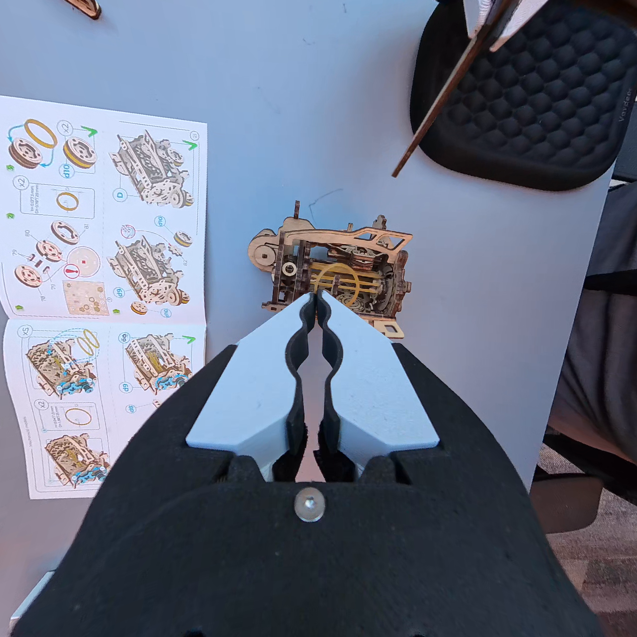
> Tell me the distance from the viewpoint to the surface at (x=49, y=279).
I'd say 19.5 cm.
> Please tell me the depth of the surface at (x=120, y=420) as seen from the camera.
Its depth is about 22.0 cm.
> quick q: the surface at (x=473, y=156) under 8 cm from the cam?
No
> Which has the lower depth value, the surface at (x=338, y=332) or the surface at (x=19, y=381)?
Should be the surface at (x=338, y=332).
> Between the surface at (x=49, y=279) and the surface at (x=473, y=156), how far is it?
About 33.2 cm, straight-line.
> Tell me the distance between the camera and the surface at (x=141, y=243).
Depth: 20.0 cm.
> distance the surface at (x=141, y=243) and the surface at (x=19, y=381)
roughly 14.0 cm
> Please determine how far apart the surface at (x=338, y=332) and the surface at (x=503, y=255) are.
Close to 22.1 cm.
